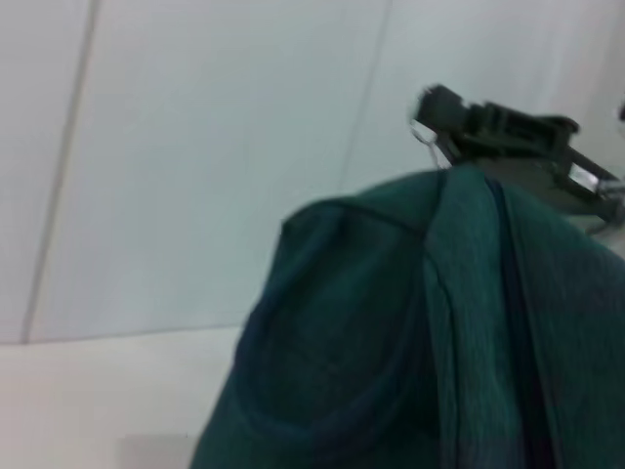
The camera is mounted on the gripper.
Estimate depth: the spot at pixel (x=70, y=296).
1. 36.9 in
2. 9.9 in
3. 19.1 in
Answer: 3
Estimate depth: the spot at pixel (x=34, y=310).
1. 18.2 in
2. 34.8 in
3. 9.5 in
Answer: 1
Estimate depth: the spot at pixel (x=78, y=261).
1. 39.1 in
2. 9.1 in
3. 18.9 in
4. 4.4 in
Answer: 3
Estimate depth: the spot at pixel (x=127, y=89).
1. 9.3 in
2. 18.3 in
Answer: 2
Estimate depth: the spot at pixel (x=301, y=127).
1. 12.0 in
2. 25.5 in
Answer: 2
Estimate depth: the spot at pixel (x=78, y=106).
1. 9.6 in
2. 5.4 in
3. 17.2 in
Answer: 3
